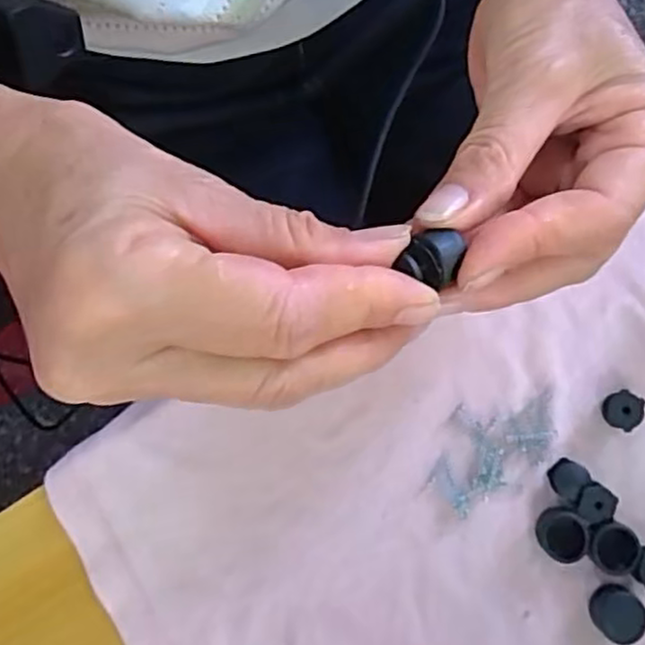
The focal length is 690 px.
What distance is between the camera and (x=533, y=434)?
0.870 ft

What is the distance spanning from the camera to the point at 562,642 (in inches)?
10.30

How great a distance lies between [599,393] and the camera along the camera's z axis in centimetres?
26.8

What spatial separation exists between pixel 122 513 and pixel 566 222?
0.190 metres

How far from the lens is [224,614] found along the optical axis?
0.267 m

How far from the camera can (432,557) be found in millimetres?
265

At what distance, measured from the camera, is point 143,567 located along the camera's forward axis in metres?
0.269

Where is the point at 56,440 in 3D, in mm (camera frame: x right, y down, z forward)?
(-300, 124, 833)

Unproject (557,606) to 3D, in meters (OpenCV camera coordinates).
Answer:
(0.085, 0.098, 0.262)

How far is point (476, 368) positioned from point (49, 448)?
678mm

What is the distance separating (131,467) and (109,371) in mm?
122

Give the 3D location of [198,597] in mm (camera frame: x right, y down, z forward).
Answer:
(-43, 94, 267)

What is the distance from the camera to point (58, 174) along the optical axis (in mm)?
166

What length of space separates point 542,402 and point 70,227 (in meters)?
0.185

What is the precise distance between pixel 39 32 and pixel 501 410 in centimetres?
22.2

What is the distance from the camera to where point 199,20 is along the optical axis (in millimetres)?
292

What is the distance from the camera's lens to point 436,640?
26.4 centimetres
